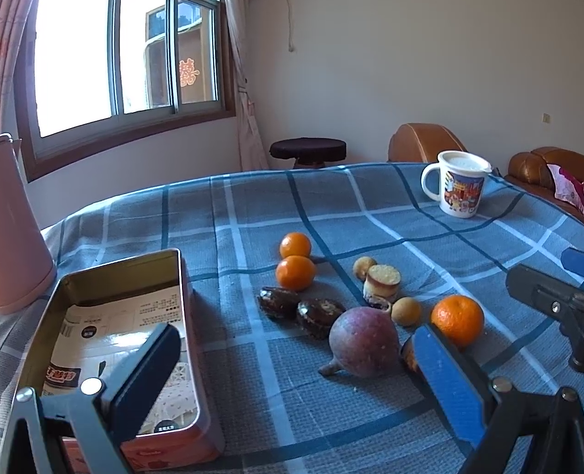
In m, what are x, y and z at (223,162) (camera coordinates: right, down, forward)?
(-0.563, -0.607, 2.194)

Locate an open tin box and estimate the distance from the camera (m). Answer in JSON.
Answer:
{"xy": [121, 283], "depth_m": 0.265}

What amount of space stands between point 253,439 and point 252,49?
2.812 meters

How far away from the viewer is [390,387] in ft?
0.567

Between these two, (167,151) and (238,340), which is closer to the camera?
(238,340)

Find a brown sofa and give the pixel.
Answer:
[580, 189]

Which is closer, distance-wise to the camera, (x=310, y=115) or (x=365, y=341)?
(x=365, y=341)

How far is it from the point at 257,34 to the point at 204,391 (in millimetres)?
2823

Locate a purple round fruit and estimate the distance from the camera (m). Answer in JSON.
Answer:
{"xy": [364, 341], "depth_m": 0.165}

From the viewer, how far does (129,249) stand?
0.355m

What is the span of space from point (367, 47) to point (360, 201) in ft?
7.415

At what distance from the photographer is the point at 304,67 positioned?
2.202 metres

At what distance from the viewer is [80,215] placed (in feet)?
1.246

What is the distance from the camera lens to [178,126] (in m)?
1.605

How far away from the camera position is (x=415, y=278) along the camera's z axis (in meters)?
0.288

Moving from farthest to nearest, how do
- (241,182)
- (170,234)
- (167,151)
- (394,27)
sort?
(394,27), (167,151), (241,182), (170,234)

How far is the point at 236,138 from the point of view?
7.754 ft

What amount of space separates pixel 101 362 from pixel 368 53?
8.598ft

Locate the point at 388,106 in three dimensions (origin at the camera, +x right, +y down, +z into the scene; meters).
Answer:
(0.836, -1.148, 2.175)

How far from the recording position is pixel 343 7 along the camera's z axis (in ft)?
6.029
